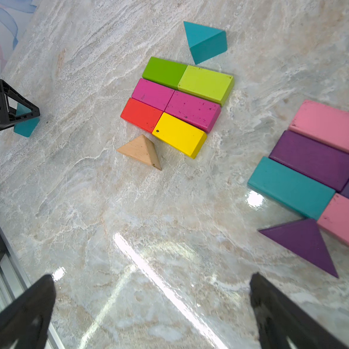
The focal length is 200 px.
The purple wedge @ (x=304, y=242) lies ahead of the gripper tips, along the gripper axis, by 0.06 metres.
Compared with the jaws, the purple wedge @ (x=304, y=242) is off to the right.
